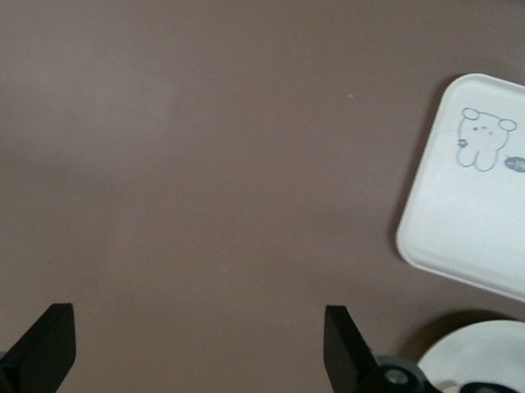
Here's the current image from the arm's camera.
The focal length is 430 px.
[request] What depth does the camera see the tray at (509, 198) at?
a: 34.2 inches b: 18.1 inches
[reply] b: 18.1 inches
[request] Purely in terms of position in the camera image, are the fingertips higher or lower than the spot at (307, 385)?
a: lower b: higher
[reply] b: higher
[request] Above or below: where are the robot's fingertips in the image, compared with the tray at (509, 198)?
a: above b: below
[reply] b: below
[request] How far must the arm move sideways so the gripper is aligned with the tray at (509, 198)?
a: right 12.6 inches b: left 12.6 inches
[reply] a: right 12.6 inches
